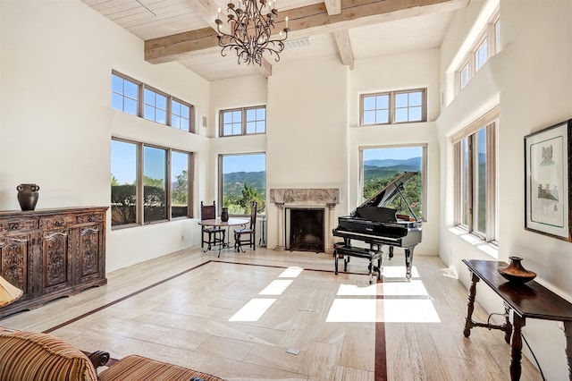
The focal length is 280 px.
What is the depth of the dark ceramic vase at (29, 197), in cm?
334.8
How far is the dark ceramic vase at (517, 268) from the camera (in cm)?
207.6
